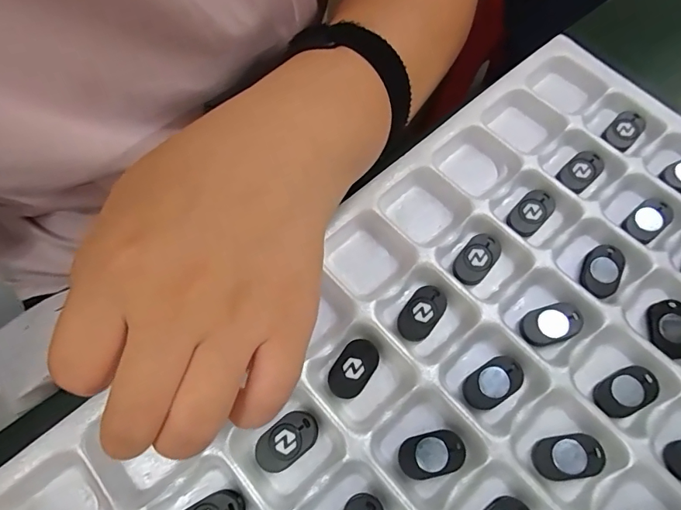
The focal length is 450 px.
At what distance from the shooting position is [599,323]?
217 mm

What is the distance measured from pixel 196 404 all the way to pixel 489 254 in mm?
162

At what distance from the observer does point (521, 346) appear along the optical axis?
21.4 cm

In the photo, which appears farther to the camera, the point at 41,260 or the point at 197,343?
the point at 41,260

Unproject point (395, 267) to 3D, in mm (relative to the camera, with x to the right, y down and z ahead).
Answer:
(30, 6, 239)

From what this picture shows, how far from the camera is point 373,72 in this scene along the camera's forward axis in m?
0.20

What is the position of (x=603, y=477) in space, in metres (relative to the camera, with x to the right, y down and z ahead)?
(0.112, 0.095, 0.190)

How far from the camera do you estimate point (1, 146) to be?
0.20 meters

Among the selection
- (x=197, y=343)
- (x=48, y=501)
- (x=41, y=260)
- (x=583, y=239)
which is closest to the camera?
(x=197, y=343)

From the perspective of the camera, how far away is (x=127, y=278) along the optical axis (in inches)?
5.44

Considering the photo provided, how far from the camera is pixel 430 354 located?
21.7 centimetres

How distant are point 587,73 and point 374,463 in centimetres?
27.6

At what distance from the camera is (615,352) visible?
22.0 centimetres

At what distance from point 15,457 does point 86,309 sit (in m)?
0.10

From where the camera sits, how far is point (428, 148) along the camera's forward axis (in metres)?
0.26

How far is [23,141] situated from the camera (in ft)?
0.66

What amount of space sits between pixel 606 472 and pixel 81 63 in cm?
28.9

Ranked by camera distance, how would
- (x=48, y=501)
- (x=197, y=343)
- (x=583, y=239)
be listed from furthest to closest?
(x=583, y=239)
(x=48, y=501)
(x=197, y=343)

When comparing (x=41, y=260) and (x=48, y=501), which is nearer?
(x=48, y=501)

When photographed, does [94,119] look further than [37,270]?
No

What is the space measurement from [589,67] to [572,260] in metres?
0.14

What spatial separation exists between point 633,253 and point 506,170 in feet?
0.26

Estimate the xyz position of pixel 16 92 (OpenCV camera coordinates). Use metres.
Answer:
(-0.136, -0.068, 0.187)
